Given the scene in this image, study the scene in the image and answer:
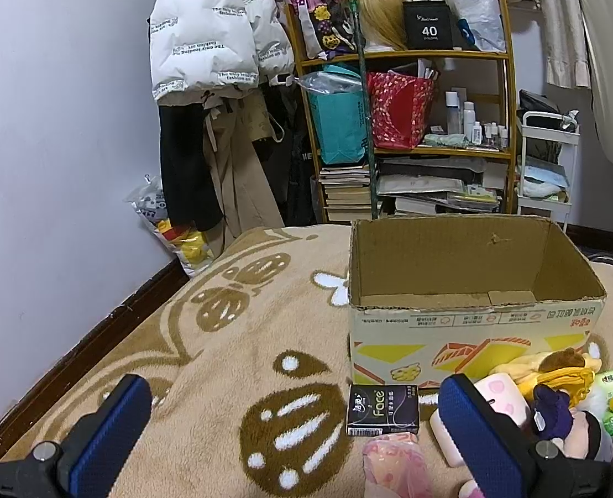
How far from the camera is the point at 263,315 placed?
1.351 ft

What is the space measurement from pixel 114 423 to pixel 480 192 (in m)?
1.193

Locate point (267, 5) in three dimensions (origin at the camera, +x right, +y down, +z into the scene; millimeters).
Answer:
(-108, -747, 838)

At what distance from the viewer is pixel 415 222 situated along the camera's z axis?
1.161ft

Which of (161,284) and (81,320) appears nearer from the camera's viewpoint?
(81,320)

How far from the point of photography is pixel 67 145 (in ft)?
2.892

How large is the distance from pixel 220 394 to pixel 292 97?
3.779 feet

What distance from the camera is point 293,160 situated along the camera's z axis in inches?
49.38

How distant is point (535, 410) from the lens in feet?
0.616

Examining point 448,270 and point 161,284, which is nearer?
point 448,270

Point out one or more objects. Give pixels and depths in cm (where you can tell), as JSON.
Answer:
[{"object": "open empty cardboard box", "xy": [475, 300]}, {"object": "black tissue pack", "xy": [384, 410], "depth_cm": 26.5}]

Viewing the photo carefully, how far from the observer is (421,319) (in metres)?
0.242

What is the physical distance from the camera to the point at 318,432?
276 millimetres

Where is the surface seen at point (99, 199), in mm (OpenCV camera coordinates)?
(-714, -187, 1019)

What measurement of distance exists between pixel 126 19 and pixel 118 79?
0.901 feet

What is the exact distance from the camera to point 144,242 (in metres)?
1.201

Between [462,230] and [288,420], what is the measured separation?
27.0 cm
